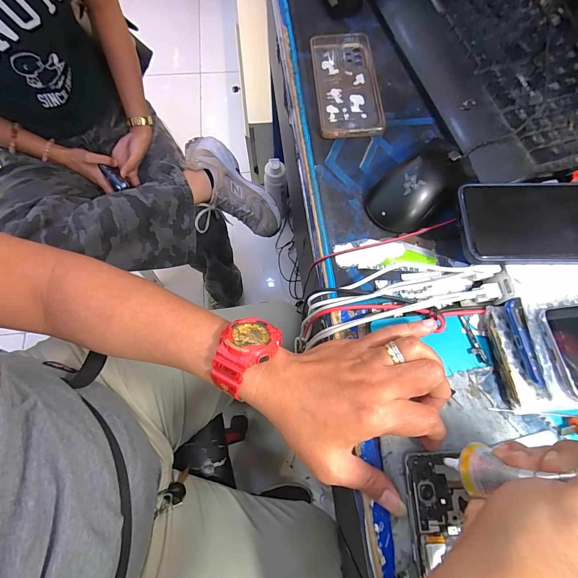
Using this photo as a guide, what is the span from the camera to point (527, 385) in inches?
10.03

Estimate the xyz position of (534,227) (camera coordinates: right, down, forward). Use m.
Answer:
(0.218, -0.055, 0.271)

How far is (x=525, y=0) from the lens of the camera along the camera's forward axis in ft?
1.334

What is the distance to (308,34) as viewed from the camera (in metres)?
0.431

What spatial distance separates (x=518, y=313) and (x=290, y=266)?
936 millimetres

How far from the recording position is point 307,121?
0.377m

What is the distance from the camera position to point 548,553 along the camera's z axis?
0.142 metres

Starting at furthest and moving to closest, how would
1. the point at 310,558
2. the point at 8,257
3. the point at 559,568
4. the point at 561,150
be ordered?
the point at 310,558 > the point at 561,150 > the point at 8,257 > the point at 559,568

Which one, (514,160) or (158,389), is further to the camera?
(158,389)

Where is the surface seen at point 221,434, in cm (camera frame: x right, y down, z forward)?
(-12.2, 26.4, 56.3)

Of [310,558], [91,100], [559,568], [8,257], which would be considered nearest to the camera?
[559,568]

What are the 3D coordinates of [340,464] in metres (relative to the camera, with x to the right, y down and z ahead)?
(0.039, 0.132, 0.231)

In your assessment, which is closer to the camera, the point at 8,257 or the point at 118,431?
the point at 8,257

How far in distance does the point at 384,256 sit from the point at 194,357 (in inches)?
8.07

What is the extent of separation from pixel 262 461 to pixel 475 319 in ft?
2.885

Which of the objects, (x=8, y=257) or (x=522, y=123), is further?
(x=522, y=123)

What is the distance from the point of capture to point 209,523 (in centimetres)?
43.5

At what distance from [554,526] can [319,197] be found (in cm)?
30.5

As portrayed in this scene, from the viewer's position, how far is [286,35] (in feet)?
1.432

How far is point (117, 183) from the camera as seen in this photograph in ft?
2.058

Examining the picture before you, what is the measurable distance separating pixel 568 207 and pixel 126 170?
27.81 inches

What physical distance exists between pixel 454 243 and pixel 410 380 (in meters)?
0.169

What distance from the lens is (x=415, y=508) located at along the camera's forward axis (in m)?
0.231
